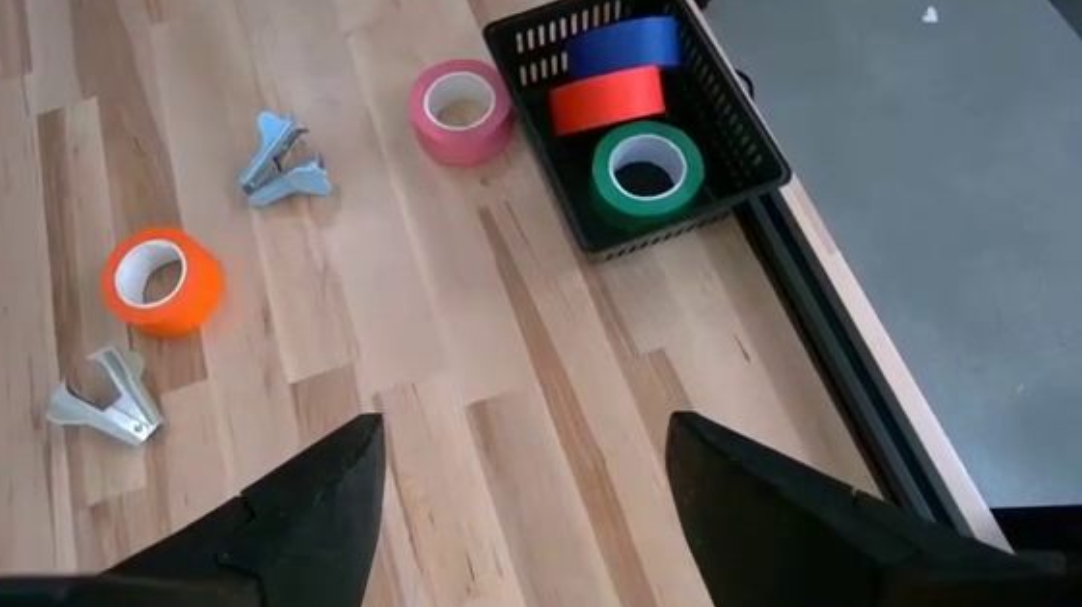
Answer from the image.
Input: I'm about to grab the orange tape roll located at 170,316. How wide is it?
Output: About 67 mm.
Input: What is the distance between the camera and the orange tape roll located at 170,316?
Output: About 350 mm.
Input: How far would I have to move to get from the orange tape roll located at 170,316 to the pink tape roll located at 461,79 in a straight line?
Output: About 223 mm.
